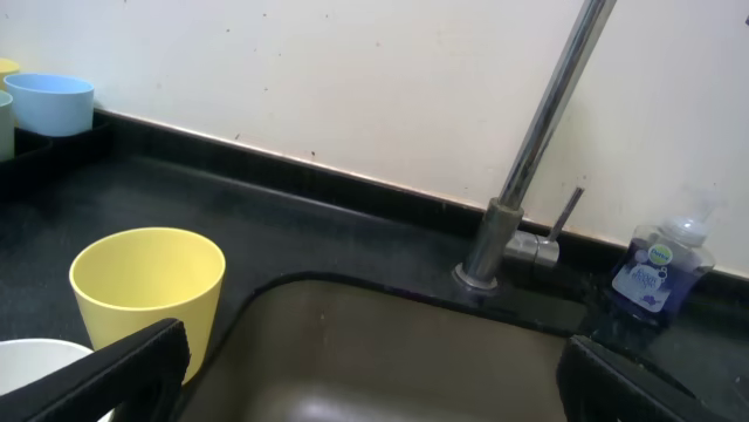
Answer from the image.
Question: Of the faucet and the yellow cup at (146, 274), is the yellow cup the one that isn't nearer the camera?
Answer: no

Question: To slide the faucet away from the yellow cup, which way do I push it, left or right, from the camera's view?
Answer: right

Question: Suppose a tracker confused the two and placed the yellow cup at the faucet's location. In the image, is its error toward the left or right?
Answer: right

